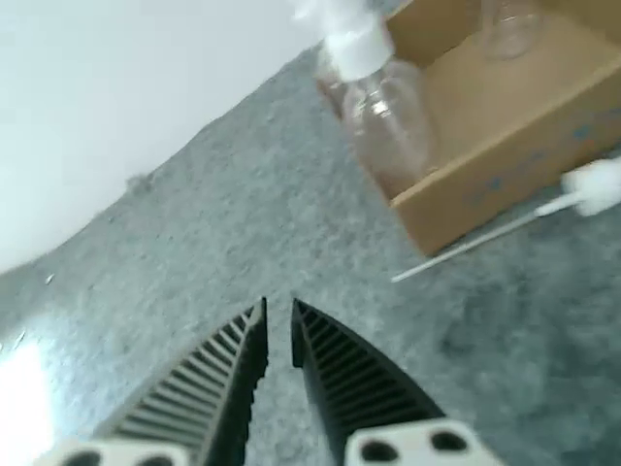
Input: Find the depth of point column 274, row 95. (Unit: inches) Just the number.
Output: 18.7
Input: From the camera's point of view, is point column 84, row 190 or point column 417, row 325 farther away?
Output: point column 84, row 190
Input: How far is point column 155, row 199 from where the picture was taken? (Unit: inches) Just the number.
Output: 19.8
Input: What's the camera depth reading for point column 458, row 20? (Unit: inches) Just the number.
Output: 13.1
